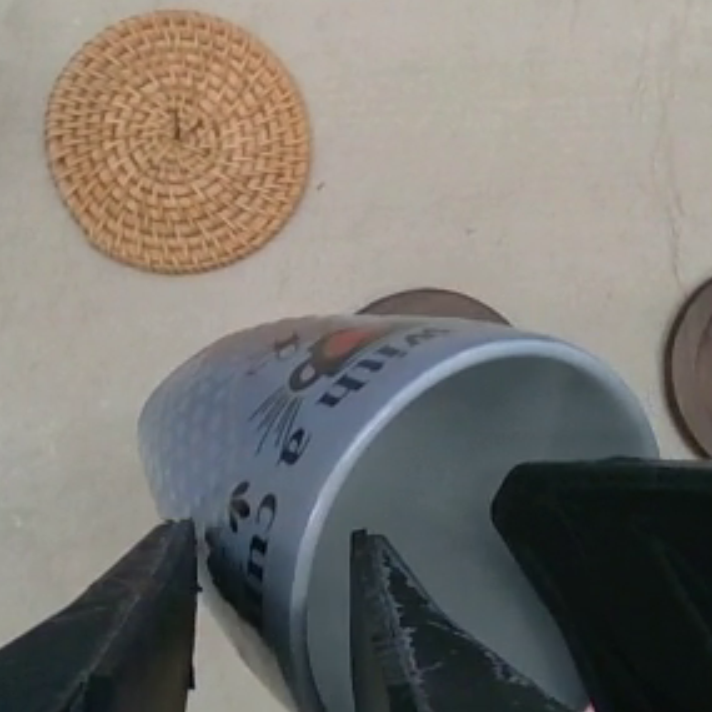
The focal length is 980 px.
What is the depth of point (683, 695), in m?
0.14
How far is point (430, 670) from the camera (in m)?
0.09
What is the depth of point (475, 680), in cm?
8.5
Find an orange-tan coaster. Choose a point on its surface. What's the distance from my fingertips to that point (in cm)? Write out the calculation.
Where the fingertips would meet: pixel (271, 546), depth ≈ 14.8 cm
Orange-tan coaster: pixel (173, 126), depth ≈ 36.2 cm
Forward = object depth - fingertip depth = 36.2 - 14.8 = 21.4 cm
Right of the fingertips ≈ -4.8 cm
Down from the fingertips ≈ -12.1 cm
Straight-line distance = √(forward² + right² + down²) = √(21.4² + (-4.8)² + (-12.1)²) = 25.0 cm
